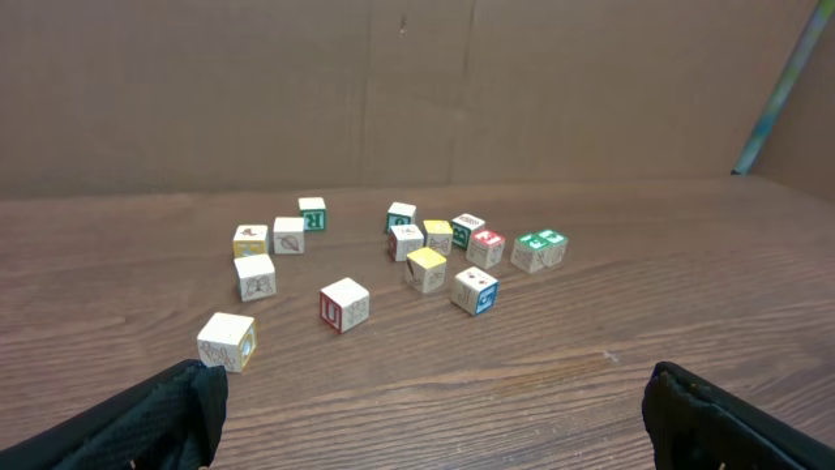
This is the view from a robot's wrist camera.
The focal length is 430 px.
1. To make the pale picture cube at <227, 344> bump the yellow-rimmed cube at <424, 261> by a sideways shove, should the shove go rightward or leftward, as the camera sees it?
rightward
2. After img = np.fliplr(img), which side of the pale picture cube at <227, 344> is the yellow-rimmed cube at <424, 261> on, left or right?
left
